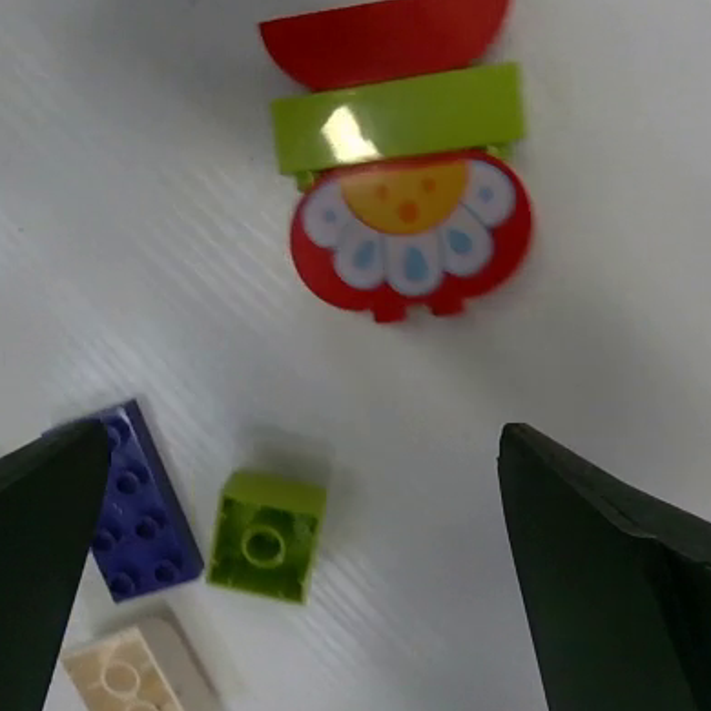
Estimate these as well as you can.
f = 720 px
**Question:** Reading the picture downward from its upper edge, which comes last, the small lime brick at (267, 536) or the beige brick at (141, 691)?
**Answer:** the beige brick

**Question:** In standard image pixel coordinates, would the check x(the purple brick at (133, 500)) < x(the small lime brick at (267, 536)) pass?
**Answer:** yes

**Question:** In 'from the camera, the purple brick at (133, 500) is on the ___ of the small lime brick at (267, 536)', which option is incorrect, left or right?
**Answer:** right

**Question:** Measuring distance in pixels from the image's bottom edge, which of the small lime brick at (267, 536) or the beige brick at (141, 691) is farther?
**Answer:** the small lime brick

